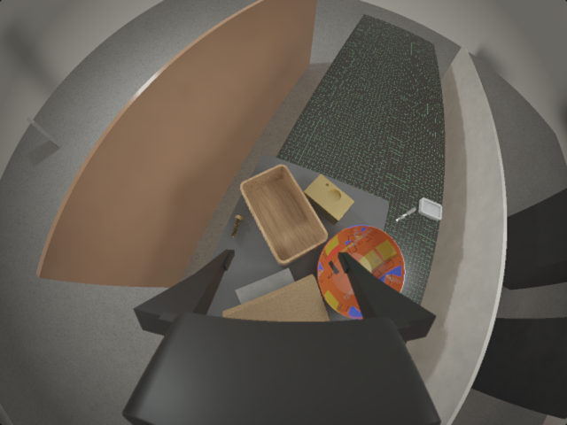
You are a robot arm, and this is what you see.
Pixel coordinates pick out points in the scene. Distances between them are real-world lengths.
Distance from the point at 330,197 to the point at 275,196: 13.2 cm
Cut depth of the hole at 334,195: 1.2 cm
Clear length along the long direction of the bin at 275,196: 18.8 cm
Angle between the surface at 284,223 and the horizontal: 0°
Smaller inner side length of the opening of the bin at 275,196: 10.6 cm
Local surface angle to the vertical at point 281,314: 57°
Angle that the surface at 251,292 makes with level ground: 0°
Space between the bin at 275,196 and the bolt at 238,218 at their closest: 2.2 cm
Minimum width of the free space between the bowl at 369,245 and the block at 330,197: 3.4 cm
